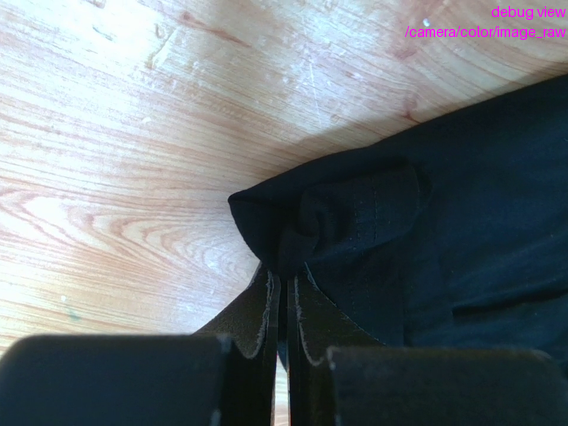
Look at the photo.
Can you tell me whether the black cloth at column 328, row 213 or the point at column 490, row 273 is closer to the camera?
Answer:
the black cloth at column 328, row 213
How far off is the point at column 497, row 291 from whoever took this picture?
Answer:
7.7 inches
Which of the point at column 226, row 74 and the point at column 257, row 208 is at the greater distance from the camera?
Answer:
the point at column 257, row 208
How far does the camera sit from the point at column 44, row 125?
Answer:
4.7 inches
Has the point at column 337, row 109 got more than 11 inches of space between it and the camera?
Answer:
no
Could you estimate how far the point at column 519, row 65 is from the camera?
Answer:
5.0 inches
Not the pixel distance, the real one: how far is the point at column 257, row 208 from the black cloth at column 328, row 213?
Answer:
1.0 inches
